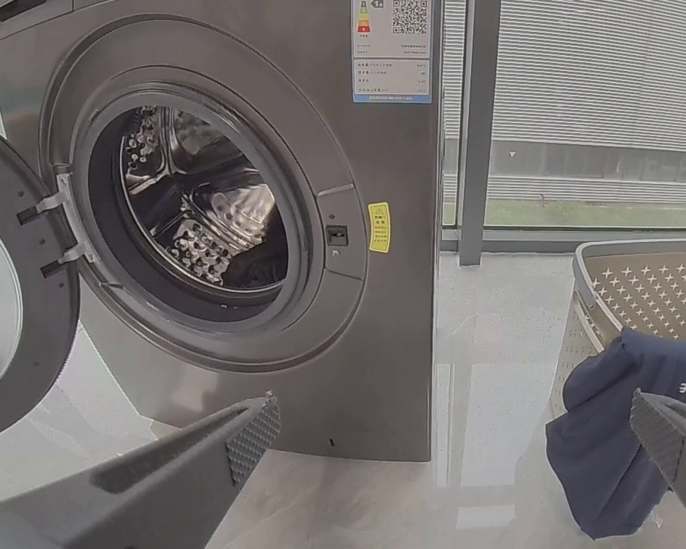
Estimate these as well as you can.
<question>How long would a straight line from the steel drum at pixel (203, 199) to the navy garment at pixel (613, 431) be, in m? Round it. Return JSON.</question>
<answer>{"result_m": 0.82}</answer>
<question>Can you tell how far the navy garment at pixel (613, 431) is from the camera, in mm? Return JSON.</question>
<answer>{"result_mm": 367}</answer>
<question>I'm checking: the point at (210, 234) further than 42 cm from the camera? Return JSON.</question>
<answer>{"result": true}</answer>
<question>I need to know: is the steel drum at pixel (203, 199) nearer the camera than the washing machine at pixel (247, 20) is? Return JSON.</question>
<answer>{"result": false}</answer>
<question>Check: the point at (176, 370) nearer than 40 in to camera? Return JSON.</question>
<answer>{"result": true}</answer>
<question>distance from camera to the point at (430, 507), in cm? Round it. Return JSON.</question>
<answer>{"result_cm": 58}</answer>
